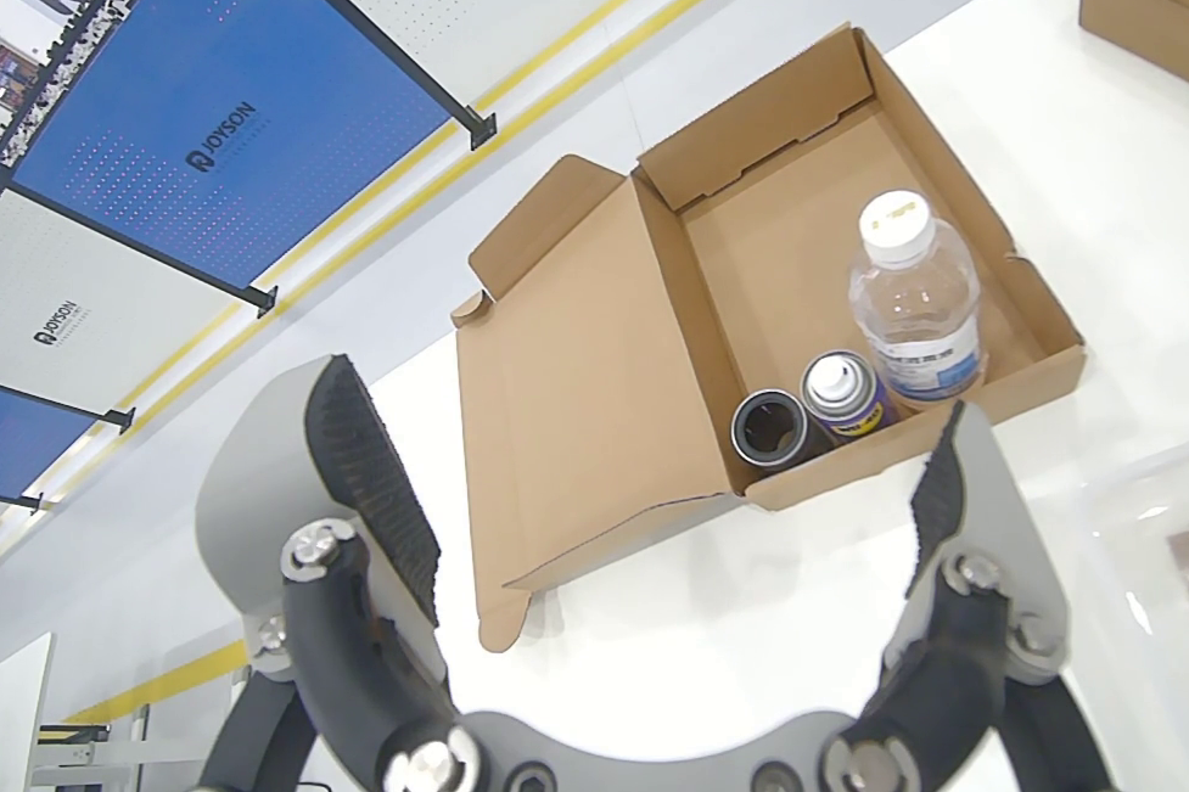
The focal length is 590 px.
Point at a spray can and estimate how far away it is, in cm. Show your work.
Location: (842, 391)
Edge pixels: (811, 411), (879, 378)
Span in pixels = sqrt((879 - 811)^2 + (411 - 378)^2) = 76 px
Actual span ≈ 4.2 cm
Distance = focal length * actual span / span in pixels = 590 * 4.2 / 76 = 32.6 cm
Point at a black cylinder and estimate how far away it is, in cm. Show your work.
Location: (772, 427)
Edge pixels: (744, 399), (799, 462)
Span in pixels = sqrt((799 - 744)^2 + (462 - 399)^2) = 84 px
Actual span ≈ 5.4 cm
Distance = focal length * actual span / span in pixels = 590 * 5.4 / 84 = 37.9 cm
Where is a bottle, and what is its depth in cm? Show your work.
Location: (913, 275)
Edge pixels: (849, 298), (978, 293)
Span in pixels = sqrt((978 - 849)^2 + (298 - 293)^2) = 129 px
Actual span ≈ 6.1 cm
Distance = focal length * actual span / span in pixels = 590 * 6.1 / 129 = 27.9 cm
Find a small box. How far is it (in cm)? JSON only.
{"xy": [674, 288], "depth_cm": 46.7}
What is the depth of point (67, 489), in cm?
354.1
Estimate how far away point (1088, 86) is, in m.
0.41
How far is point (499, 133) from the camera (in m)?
2.34
